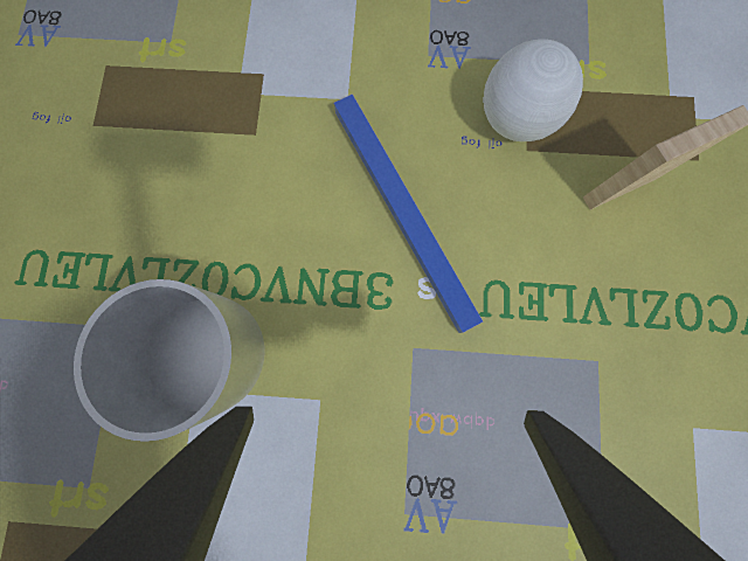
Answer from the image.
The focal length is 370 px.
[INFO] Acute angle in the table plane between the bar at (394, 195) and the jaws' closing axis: 61 degrees
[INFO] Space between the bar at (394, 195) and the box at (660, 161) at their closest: 12.2 centimeters
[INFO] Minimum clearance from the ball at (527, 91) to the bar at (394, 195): 7.9 centimeters
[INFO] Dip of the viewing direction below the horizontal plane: 80 degrees
